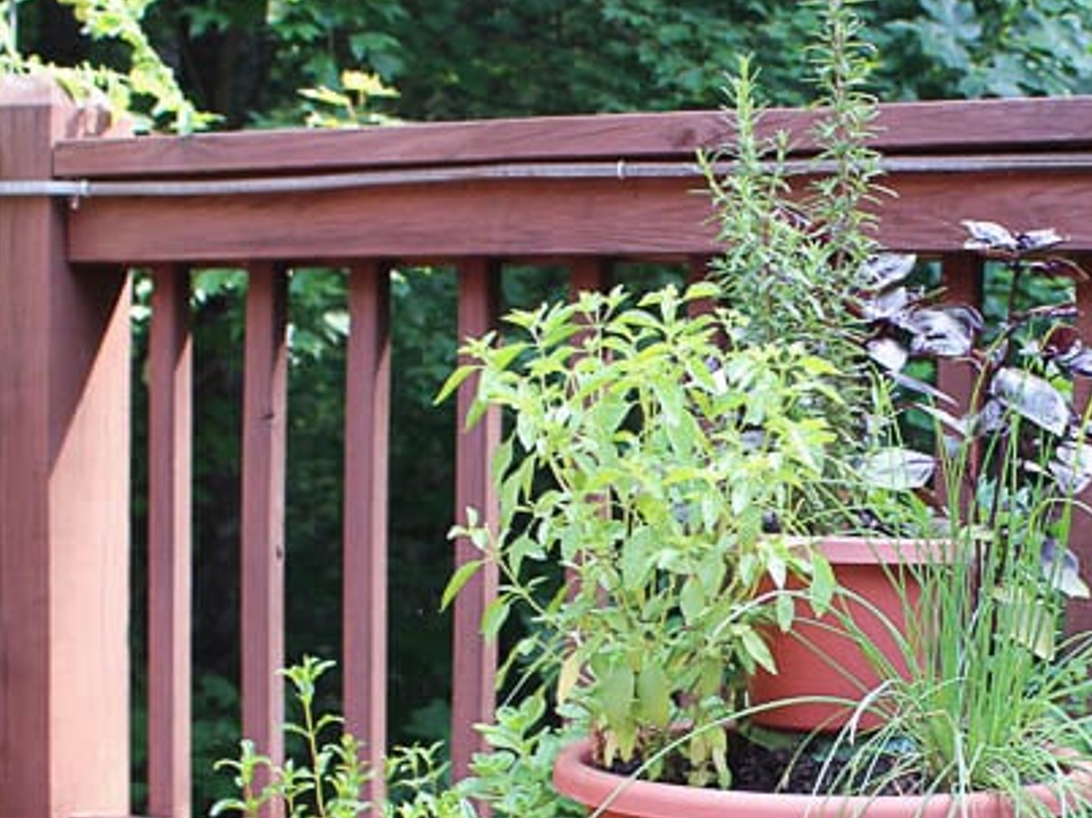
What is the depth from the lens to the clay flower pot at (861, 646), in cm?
173.3
